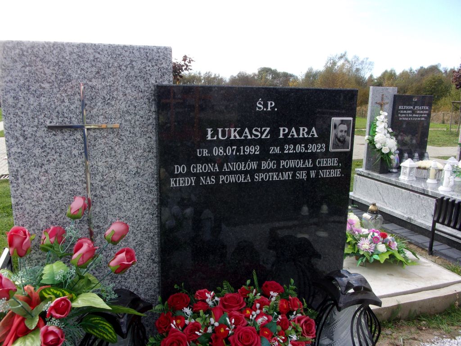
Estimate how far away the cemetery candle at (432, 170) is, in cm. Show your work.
Edge pixels: (435, 160), (429, 183)
Physical span ~ 26.1 cm
Span in pixels = sqrt((435 - 429)**2 + (183 - 160)**2) = 24 px
Focal length ~ 370 px
Depth = focal length * physical span / span in pixels = 370 * 26.1 / 24 = 402.4 cm
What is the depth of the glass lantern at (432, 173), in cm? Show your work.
Edge pixels: (436, 161), (430, 183)
Physical span ~ 25.7 cm
Span in pixels = sqrt((436 - 430)**2 + (183 - 161)**2) = 23 px
Depth = focal length * physical span / span in pixels = 370 * 25.7 / 23 = 413.4 cm
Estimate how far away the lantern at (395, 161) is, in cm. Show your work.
Edge pixels: (397, 149), (393, 172)
Physical span ~ 29.4 cm
Span in pixels = sqrt((397 - 393)**2 + (172 - 149)**2) = 23 px
Depth = focal length * physical span / span in pixels = 370 * 29.4 / 23 = 473.0 cm
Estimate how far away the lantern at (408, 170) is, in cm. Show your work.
Edge pixels: (408, 158), (408, 180)
Physical span ~ 25.7 cm
Span in pixels = 180 - 158 = 22 px
Depth = focal length * physical span / span in pixels = 370 * 25.7 / 22 = 432.2 cm
